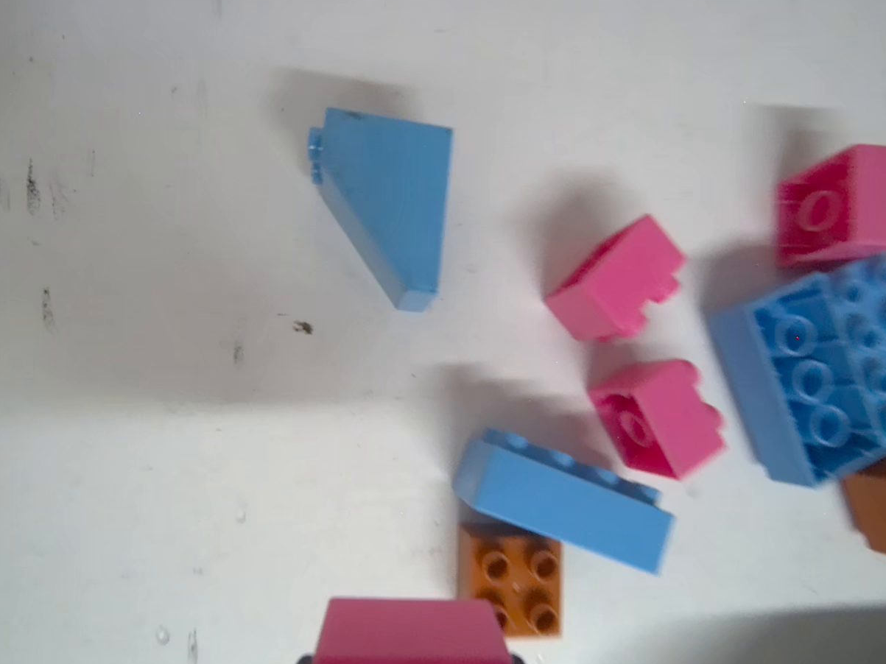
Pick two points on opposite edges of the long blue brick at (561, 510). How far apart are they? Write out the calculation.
Real size ~ 2.4 cm
Opposite edges: (551, 537), (580, 463)
Size in pixels = sqrt((580 - 551)**2 + (537 - 463)**2) = 79 px
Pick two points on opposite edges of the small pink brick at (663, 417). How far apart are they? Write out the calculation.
Real size ~ 3.4 cm
Opposite edges: (614, 442), (701, 399)
Size in pixels = sqrt((701 - 614)**2 + (442 - 399)**2) = 97 px
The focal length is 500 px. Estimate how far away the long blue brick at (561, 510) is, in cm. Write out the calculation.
Distance from the camera = focal length * real size / size in pixels = 500 * 2.4 / 79 = 15.2 cm
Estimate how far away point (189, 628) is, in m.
0.170
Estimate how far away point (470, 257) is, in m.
0.182
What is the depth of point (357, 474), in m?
0.176
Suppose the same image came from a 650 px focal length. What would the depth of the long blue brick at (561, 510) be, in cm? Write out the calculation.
Distance from the camera = focal length * real size / size in pixels = 650 * 2.4 / 79 = 19.7 cm
